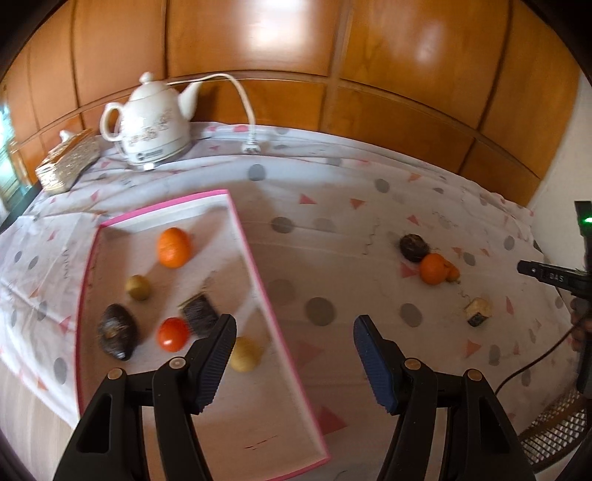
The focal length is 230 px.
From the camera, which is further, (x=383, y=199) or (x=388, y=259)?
(x=383, y=199)

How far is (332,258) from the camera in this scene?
256 mm

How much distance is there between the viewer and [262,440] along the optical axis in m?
0.128

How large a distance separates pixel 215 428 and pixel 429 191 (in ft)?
1.587

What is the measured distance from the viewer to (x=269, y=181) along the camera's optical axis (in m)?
0.335

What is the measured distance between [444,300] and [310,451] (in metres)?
0.228

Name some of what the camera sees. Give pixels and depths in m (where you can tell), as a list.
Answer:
- pink-rimmed tray [255, 273]: 0.191 m
- patterned tablecloth [333, 207]: 0.318 m
- white kettle [153, 124]: 0.297 m
- gold tissue box [69, 166]

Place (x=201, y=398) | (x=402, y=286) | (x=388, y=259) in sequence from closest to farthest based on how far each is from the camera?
(x=201, y=398) → (x=402, y=286) → (x=388, y=259)

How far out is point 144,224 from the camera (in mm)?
244

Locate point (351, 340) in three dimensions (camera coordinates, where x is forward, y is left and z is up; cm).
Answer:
(19.3, -5.2, -7.6)

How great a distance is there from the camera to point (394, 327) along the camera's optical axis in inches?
8.11

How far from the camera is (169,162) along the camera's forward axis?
1.209 feet

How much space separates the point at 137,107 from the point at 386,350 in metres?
0.484

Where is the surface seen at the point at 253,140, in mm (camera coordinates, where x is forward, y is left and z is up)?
(366, 74, 211)

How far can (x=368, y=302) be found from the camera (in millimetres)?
222

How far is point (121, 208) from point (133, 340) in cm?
23.7

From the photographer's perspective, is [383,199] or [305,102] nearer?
[383,199]

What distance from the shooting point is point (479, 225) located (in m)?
0.336
